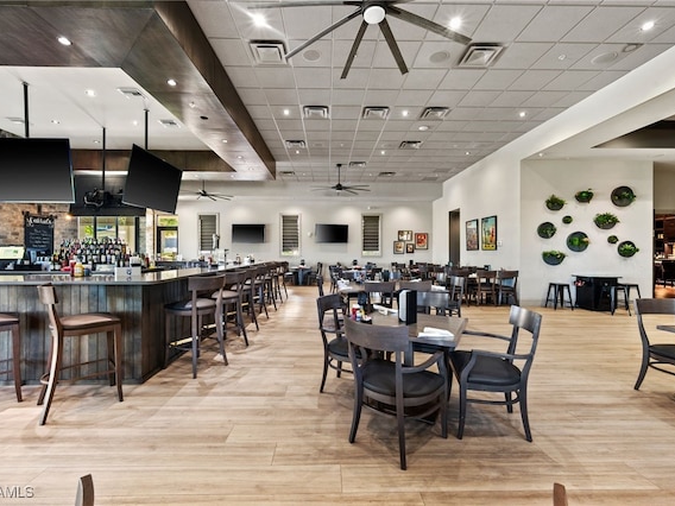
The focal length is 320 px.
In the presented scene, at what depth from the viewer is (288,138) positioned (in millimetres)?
7337

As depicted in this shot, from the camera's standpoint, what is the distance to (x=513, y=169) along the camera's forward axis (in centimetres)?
786

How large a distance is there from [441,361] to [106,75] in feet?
19.3

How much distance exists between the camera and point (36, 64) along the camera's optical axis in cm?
361

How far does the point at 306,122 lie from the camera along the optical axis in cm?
644

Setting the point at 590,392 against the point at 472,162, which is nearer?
the point at 590,392

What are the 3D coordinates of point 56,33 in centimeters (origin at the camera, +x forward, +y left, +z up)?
(307, 275, 214)

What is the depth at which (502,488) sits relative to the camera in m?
1.87

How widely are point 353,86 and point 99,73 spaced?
3.77 metres

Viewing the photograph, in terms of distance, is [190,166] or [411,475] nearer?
[411,475]

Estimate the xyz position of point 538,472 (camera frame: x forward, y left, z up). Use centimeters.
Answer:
(202, -125, -136)

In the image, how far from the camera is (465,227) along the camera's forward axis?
34.3 feet

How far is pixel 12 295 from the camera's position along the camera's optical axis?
10.3 feet

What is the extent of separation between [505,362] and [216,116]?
5.14 meters

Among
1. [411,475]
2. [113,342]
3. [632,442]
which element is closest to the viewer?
[411,475]

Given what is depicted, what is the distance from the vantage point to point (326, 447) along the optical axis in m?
2.23

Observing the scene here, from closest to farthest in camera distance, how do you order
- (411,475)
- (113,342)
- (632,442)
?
(411,475) < (632,442) < (113,342)

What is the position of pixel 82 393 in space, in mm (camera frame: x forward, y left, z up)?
(2961, 2400, -1323)

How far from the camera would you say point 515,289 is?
7.70 metres

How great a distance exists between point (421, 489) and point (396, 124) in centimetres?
627

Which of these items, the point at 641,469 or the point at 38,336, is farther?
the point at 38,336

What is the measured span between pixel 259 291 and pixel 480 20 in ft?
18.0

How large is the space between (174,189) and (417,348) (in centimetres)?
545
